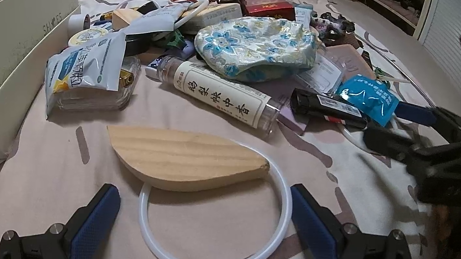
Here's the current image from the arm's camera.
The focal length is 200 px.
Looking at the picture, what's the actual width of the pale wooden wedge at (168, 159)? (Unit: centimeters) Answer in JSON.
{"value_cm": 3.3}

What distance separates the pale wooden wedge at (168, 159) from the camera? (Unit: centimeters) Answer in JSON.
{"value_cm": 10.2}

